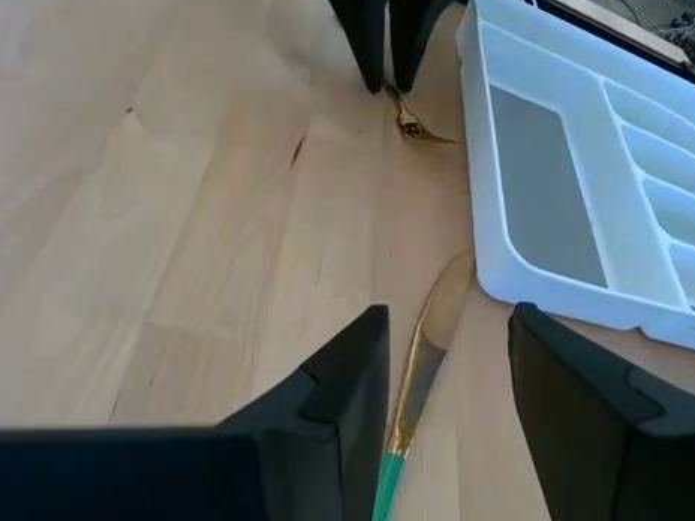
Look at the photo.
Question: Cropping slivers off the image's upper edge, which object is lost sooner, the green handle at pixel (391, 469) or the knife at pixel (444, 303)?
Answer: the knife

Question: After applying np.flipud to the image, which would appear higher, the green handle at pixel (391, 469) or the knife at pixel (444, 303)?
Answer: the green handle

